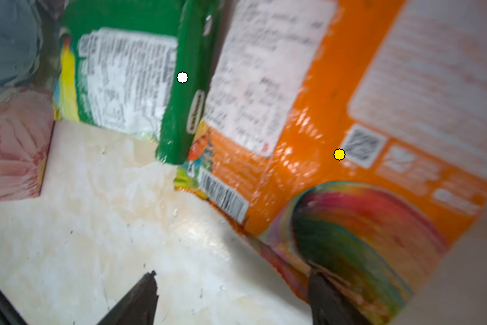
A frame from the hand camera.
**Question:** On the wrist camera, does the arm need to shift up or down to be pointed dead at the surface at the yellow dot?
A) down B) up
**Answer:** B

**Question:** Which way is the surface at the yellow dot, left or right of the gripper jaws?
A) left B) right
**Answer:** B

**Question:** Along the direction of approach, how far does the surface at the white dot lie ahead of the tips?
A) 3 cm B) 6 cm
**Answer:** B

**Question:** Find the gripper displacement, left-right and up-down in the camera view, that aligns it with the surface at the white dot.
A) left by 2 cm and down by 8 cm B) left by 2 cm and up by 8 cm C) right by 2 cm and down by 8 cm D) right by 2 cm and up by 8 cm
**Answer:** B

